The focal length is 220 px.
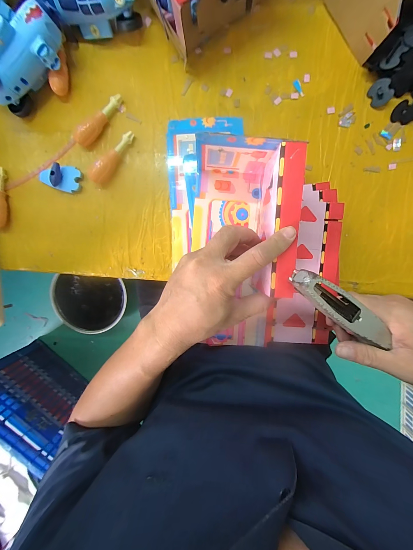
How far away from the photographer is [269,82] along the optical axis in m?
0.340

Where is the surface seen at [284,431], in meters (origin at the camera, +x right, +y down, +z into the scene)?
(0.076, 0.153, 0.217)

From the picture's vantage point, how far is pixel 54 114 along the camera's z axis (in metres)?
0.355

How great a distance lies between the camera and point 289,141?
0.210 m

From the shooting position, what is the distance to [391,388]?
113.9 cm

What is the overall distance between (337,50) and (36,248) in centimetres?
56.7

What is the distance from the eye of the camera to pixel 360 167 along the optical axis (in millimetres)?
348

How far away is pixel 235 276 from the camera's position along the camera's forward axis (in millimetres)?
200

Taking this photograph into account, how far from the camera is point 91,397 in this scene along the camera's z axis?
0.290m

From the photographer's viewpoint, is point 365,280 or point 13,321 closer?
point 365,280

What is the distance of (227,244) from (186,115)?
0.263 meters

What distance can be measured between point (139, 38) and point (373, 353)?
52.7cm

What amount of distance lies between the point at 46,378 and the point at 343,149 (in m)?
1.328

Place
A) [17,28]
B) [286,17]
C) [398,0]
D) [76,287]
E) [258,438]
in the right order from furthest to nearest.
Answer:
[76,287] > [286,17] > [17,28] > [398,0] > [258,438]

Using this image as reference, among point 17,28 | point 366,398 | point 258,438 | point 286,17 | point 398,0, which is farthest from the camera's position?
point 366,398

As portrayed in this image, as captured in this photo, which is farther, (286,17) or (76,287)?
(76,287)

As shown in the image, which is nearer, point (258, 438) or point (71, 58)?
point (258, 438)

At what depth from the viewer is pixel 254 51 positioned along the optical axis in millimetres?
337

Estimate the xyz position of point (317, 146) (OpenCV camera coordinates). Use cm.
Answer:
(17.2, -19.9, 34.4)

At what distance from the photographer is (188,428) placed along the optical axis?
0.226 meters

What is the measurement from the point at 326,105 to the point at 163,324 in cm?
40.3

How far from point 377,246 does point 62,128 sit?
542 millimetres

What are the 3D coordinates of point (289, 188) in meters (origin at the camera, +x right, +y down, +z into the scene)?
(0.081, -0.084, 0.215)
